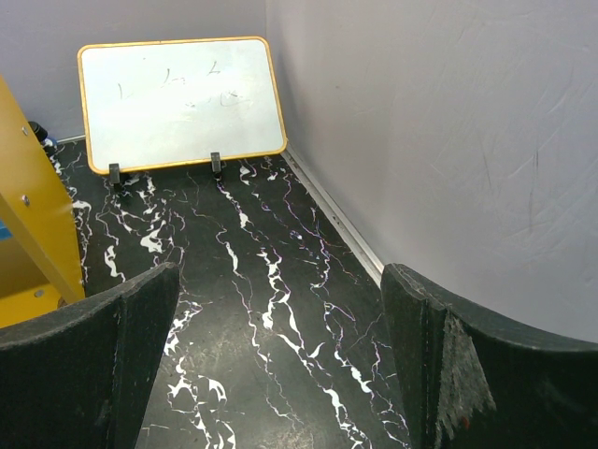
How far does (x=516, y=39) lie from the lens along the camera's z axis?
0.243 metres

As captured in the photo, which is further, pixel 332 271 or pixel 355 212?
pixel 355 212

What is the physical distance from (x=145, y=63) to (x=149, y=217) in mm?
253

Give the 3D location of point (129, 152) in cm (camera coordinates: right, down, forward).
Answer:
(-25.4, -11.2, 54.6)

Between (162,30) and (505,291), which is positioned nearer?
(505,291)

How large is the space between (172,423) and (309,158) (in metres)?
0.448

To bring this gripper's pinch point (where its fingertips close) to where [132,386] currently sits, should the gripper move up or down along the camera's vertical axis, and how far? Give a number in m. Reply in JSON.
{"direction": "down", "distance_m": 0.029}

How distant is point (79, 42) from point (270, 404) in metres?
0.605

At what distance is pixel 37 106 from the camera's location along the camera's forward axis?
23.78 inches

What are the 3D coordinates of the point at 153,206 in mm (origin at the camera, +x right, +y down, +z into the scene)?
(-211, -31, 530)

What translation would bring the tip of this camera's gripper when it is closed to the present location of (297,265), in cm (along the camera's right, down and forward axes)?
(0.5, 3.0, 31.8)

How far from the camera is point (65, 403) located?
0.074 metres

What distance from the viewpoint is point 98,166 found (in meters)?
0.533

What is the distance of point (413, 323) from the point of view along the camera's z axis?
0.365ft

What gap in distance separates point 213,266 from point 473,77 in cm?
34.3

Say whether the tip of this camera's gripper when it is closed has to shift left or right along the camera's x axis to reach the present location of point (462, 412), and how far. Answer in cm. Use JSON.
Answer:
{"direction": "right", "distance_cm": 4.4}

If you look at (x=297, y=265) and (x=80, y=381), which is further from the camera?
(x=297, y=265)

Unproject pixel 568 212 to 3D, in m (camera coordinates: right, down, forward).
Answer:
(0.184, -0.010, 0.248)

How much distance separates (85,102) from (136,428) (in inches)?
22.55

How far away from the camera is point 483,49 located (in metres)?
0.267

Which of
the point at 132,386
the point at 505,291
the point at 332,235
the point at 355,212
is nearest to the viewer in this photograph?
the point at 132,386

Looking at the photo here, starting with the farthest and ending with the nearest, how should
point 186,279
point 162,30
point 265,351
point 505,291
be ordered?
point 162,30
point 186,279
point 265,351
point 505,291

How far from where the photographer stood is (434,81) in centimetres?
32.2

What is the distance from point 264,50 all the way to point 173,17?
0.525 feet

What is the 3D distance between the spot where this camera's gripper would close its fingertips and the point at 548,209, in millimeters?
221

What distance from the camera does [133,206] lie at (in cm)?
52.8

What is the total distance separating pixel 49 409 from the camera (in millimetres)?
70
